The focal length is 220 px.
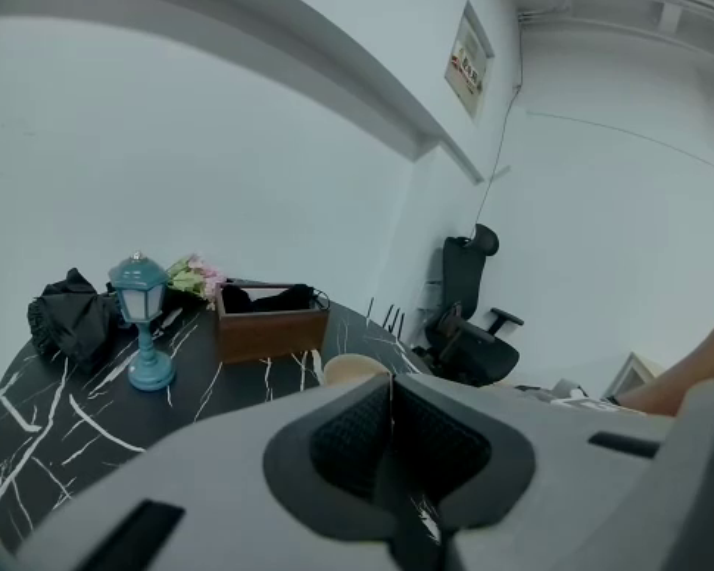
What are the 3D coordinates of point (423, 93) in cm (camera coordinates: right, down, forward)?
(22.7, -70.9, 62.4)

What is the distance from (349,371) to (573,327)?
1.501 metres

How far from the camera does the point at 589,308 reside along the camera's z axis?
0.943 m

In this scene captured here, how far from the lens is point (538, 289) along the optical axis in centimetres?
115.6

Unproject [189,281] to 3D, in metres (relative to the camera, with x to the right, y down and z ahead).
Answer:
(-0.370, -0.003, 0.439)

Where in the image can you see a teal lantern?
(142, 320)

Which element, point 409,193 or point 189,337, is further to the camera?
point 409,193

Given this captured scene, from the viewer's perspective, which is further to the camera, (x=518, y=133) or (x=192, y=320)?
(x=518, y=133)

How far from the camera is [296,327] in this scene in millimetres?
409

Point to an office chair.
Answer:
[473,320]

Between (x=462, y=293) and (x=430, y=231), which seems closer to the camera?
(x=430, y=231)

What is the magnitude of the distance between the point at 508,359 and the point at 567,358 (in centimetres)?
44.2

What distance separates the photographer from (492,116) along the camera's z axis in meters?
1.014

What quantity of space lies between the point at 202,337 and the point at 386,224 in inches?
34.28

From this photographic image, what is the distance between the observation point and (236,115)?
1.513ft

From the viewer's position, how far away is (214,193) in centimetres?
52.7

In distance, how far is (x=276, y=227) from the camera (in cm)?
69.2

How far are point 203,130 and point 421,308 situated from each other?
1.421 metres

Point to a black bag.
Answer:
(71, 314)

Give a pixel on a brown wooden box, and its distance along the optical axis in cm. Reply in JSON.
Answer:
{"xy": [270, 320], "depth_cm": 37.1}

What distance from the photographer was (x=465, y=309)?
133.5 centimetres
